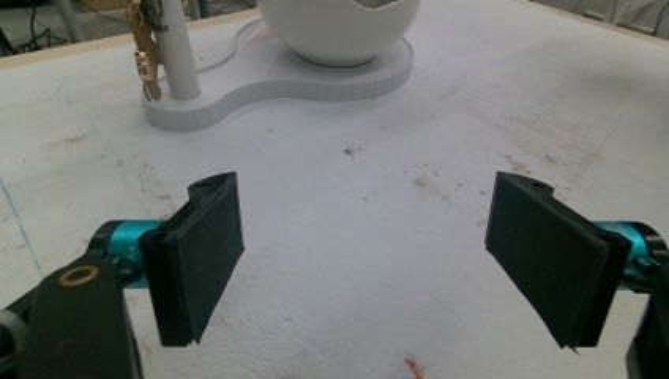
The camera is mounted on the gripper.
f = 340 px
Along the optical axis, the bowl at <340, 27> is offset behind the padlock at <142, 43> by 0.044 m.
Seen from the camera, pixel <362, 152> lies at a depth of 0.233 m.
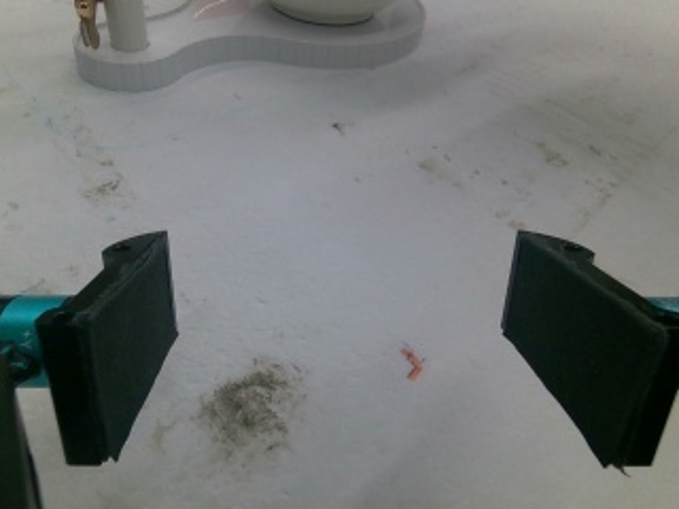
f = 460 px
Along the optical axis, pixel <368, 187> is offset behind pixel <206, 238> by 0.038 m.
Seen from the camera, the small orange scrap at <412, 361> lies at a depth of 0.155 m.
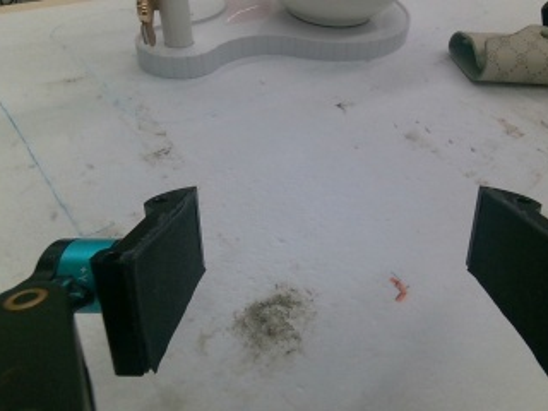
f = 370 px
Along the optical axis, pixel <488, 89> is offset behind pixel <425, 156> by 0.062 m.
Seen from the camera, the pouch at <531, 57> lies at a depth of 0.264 m.
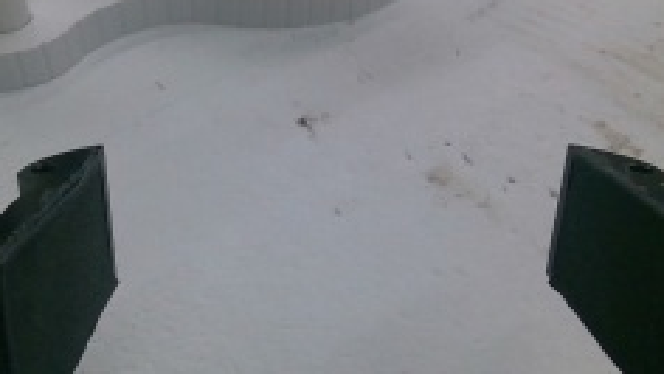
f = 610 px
Along the optical axis, pixel <347, 113> is offset behind pixel <417, 361> by 0.069 m.
Seen from the camera, pixel <4, 130> lies at a depth of 0.200 m.
